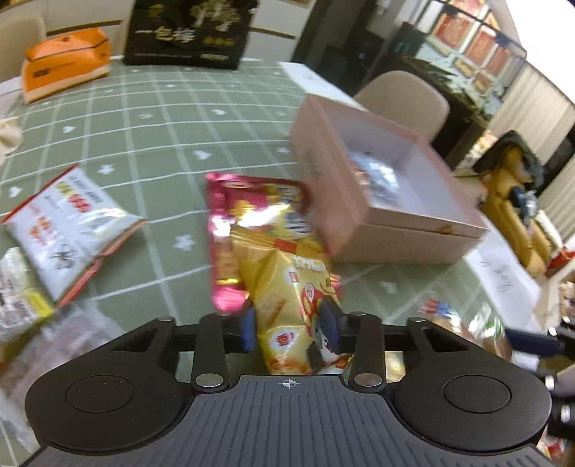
Out of point (193, 294) and the pink box near (395, 230), closest to the camera is point (193, 294).
The yellow snack bag near (293, 305) sits 122mm from the camera.
Comparing how far point (486, 106) and point (208, 90) are from the camera, the farther is point (486, 106).
